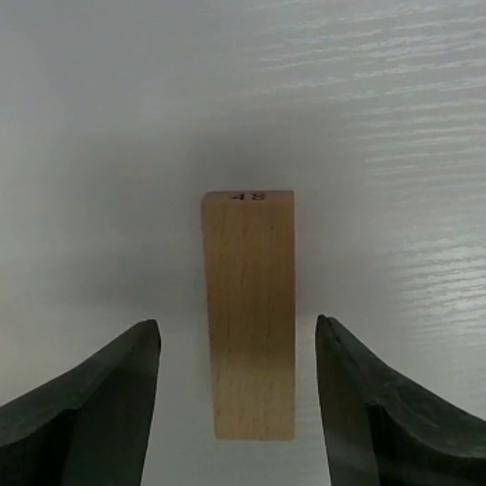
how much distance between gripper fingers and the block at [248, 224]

Around 29 mm to the block at [248, 224].

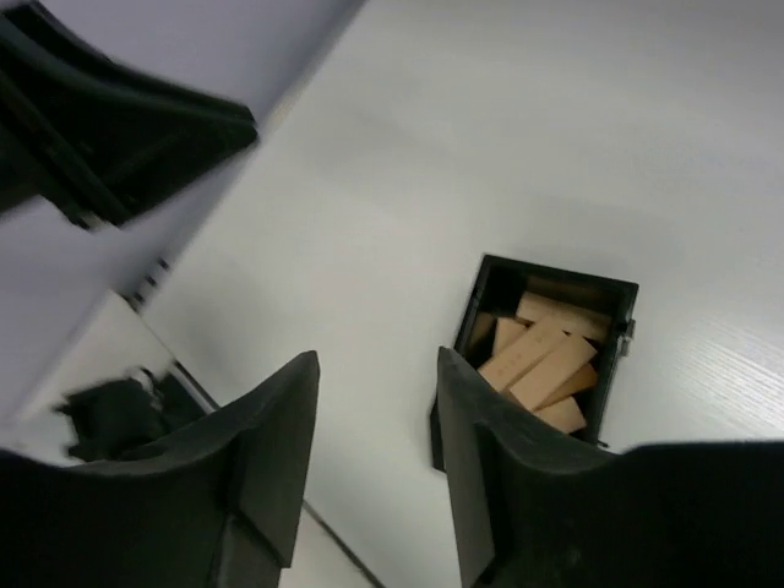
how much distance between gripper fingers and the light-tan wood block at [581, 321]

Around 284 mm to the light-tan wood block at [581, 321].

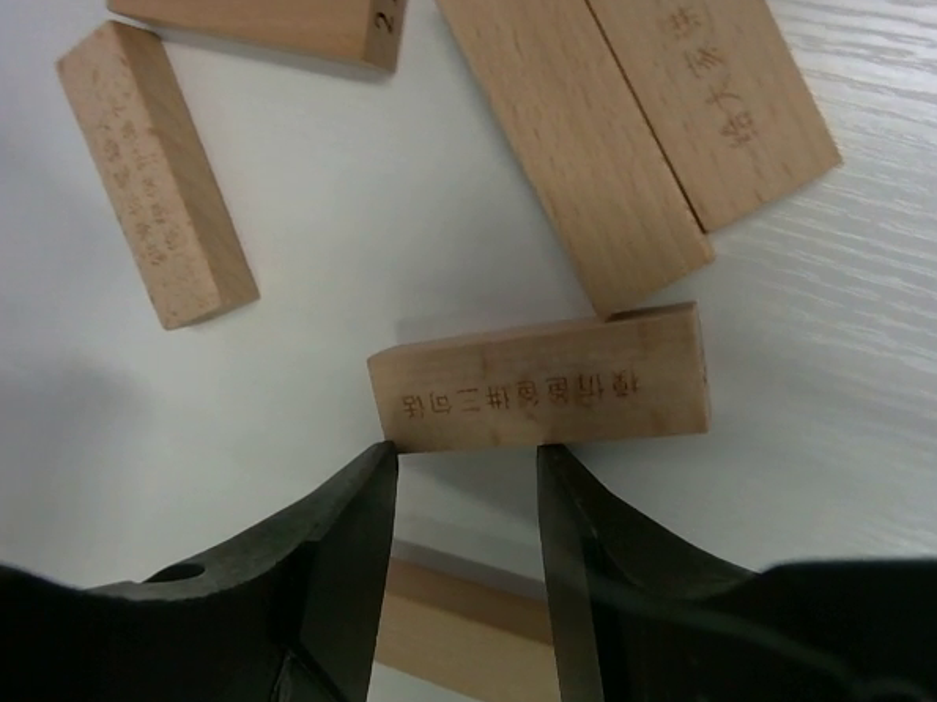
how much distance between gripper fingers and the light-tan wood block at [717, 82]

Around 93 mm to the light-tan wood block at [717, 82].

